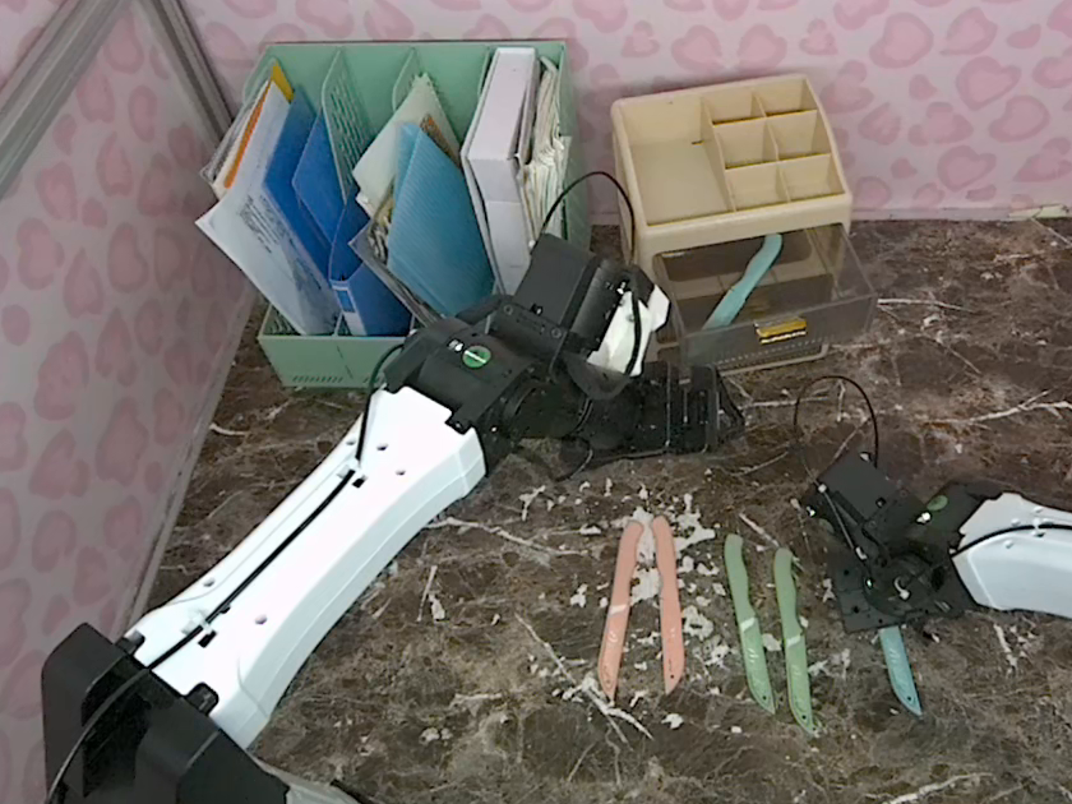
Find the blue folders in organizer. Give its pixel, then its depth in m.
(317, 217), 0.997 m
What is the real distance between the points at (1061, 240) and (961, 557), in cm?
71.2
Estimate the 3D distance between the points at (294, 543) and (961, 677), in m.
0.64
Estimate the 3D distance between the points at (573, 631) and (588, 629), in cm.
1.4
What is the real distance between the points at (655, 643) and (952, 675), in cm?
27.2
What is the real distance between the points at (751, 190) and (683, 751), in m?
0.51
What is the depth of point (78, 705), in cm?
41.1
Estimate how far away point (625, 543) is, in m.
0.95
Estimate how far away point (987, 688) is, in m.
0.86
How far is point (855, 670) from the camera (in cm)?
87.0
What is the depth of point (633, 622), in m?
0.90
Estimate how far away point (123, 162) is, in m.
0.98
